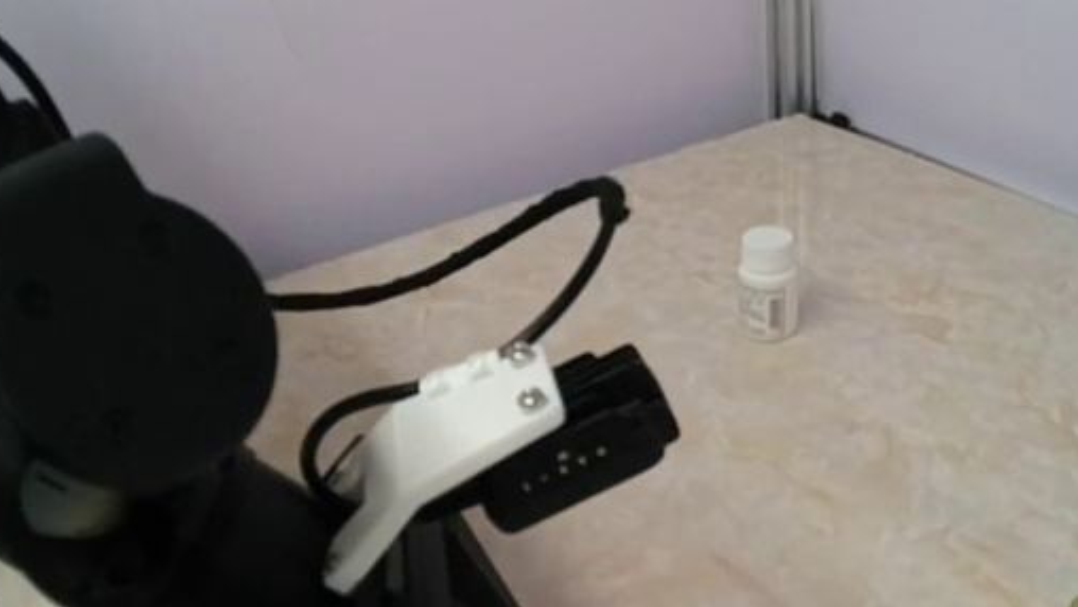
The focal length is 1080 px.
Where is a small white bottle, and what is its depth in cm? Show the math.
Position in the image: (771, 276)
Edges: (769, 228), (769, 340)
Size in the image = 340 - 228 = 112 px
True size ~ 6.4 cm
Distance from the camera = focal length * true size / size in the image = 1080 * 6.4 / 112 = 61.7 cm
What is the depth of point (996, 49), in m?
0.779
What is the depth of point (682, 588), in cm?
44.2
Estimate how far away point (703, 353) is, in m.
0.605
